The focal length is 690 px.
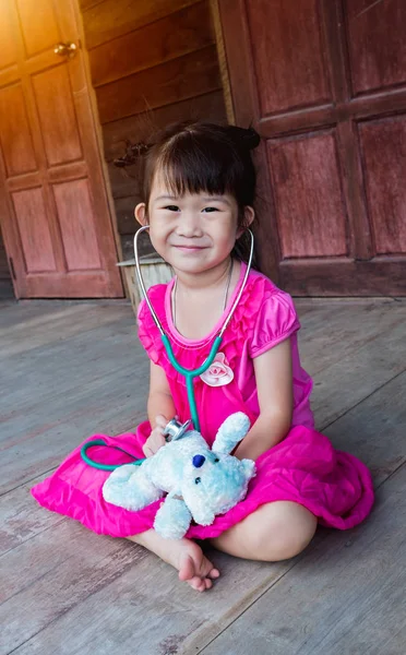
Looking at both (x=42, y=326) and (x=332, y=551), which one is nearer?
(x=332, y=551)

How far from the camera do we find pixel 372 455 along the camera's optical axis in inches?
57.3

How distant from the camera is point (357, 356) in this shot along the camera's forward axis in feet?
7.11

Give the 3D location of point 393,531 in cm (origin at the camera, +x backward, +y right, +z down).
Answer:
(-115, 32, 34)

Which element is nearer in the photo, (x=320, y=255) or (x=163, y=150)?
(x=163, y=150)

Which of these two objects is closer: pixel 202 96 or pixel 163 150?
pixel 163 150

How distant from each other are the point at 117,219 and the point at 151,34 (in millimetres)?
1008

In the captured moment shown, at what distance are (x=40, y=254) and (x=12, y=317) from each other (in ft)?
1.62

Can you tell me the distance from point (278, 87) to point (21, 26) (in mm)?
1869

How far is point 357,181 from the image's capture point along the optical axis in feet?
9.12

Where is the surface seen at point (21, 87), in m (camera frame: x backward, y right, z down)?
(-4.13, -1.08, -1.42)

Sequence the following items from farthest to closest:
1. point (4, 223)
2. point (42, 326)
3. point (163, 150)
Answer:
point (4, 223)
point (42, 326)
point (163, 150)

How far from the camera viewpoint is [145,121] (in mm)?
3404

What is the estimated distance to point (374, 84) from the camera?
2627 mm

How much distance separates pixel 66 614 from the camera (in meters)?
1.08

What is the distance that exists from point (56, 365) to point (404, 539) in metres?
1.88

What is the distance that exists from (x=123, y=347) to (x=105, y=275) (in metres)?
1.28

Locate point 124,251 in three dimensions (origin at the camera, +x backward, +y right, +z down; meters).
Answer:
(-3.89, -0.44, -0.43)

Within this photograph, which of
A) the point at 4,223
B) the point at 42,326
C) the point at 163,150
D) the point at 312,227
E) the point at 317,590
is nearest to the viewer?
the point at 317,590

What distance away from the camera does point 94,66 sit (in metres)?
3.64

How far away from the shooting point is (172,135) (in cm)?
126

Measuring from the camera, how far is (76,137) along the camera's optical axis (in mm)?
3904

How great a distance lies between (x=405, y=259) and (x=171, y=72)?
1432 mm
